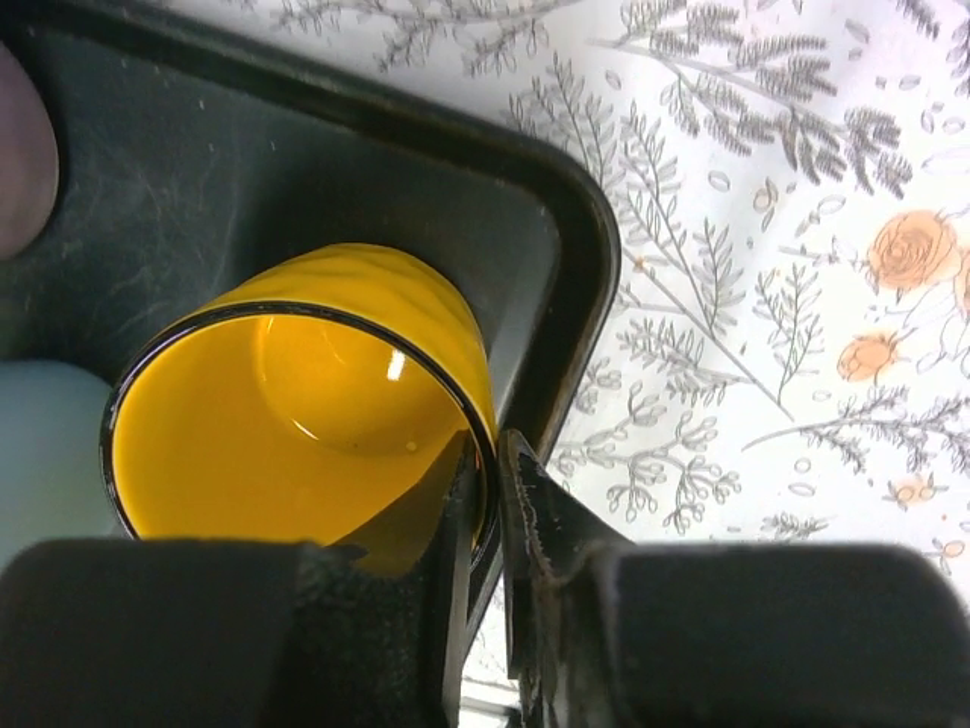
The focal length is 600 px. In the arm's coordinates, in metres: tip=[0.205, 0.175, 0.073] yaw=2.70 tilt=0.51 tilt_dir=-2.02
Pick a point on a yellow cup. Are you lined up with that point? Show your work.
Yellow cup: pixel (325, 390)
Spot straight below the gripper: (487, 444)
Error right in the picture ~ -0.052 m
Error up in the picture ~ -0.002 m
Picture right, in the arm's axes = (cos(yaw), sin(yaw)) = (cos(2.70), sin(2.70)) = (-0.904, 0.427)
Picture up, in the arm's axes = (-sin(yaw), cos(yaw)) = (-0.427, -0.904)
Move = error right * picture right + error up * picture up = -0.052 * (-0.904, 0.427) + (-0.002) * (-0.427, -0.904) = (0.048, -0.020) m
New position = tip + move = (0.205, 0.175) + (0.048, -0.020) = (0.253, 0.155) m
Distance to move = sqrt(0.048**2 + (-0.020)**2) = 0.052 m
Lined up (within 0.02 m)? 0.052 >= 0.02, so no
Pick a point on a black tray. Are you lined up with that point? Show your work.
Black tray: pixel (220, 155)
Spot straight below the gripper: (487, 444)
Error right in the picture ~ -0.083 m
Error up in the picture ~ 0.069 m
Picture right, in the arm's axes = (cos(yaw), sin(yaw)) = (cos(2.70), sin(2.70)) = (-0.904, 0.427)
Picture up, in the arm's axes = (-sin(yaw), cos(yaw)) = (-0.427, -0.904)
Move = error right * picture right + error up * picture up = -0.083 * (-0.904, 0.427) + 0.069 * (-0.427, -0.904) = (0.046, -0.098) m
New position = tip + move = (0.205, 0.175) + (0.046, -0.098) = (0.251, 0.077) m
Distance to move = sqrt(0.046**2 + (-0.098)**2) = 0.108 m
Lined up (within 0.02 m)? 0.108 >= 0.02, so no
